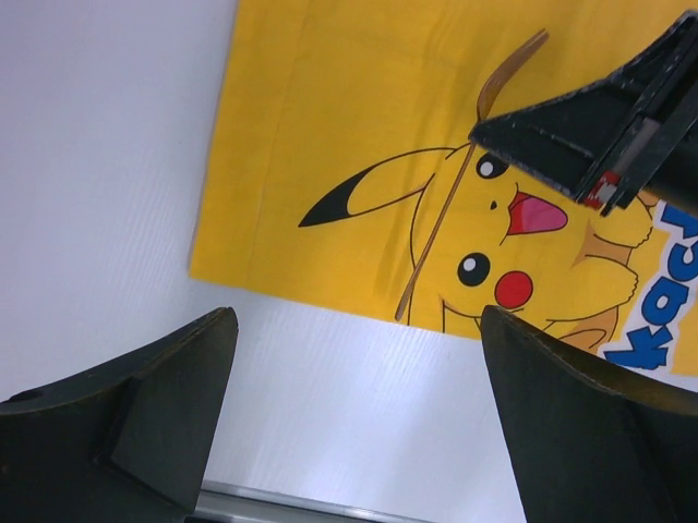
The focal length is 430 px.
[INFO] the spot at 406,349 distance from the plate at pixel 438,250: Plate not visible
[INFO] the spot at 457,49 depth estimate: 316 millimeters
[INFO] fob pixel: No fob in this image
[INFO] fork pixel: 436,223
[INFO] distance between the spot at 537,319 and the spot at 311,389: 209 millimeters
